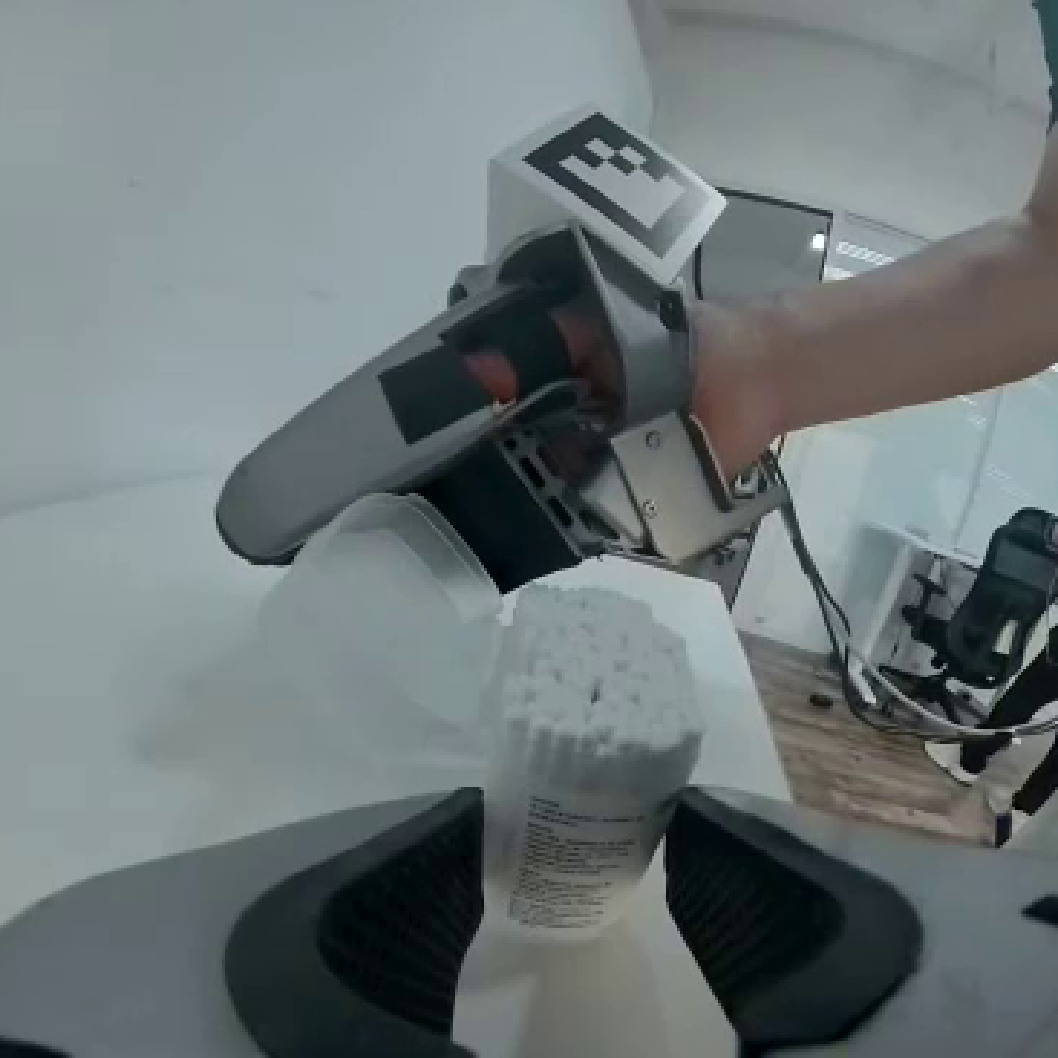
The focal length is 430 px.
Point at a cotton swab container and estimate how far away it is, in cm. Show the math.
Pixel: (580, 823)
Edges: (489, 757), (694, 764)
Apparent span = √((694 - 489)² + (764 - 757)²) = 205 px
Real span ≈ 4.8 cm
Depth = focal length × real span / apparent span = 430 × 4.8 / 205 = 10.1 cm
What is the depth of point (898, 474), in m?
2.006
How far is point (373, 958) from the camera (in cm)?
6.3
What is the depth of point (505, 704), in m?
0.094
